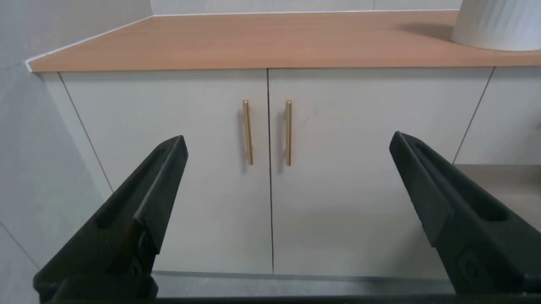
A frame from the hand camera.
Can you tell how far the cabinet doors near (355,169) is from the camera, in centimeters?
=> Estimated at 61.9 centimeters.
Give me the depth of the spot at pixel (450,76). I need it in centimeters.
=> Looks like 48.9 centimeters.
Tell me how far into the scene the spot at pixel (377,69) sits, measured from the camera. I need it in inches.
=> It's roughly 19.1 inches from the lens.
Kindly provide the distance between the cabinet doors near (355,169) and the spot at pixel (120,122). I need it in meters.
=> It comes to 0.520 meters.
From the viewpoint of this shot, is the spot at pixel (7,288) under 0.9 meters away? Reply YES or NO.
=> YES.
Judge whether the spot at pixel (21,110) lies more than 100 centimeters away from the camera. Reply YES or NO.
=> NO.
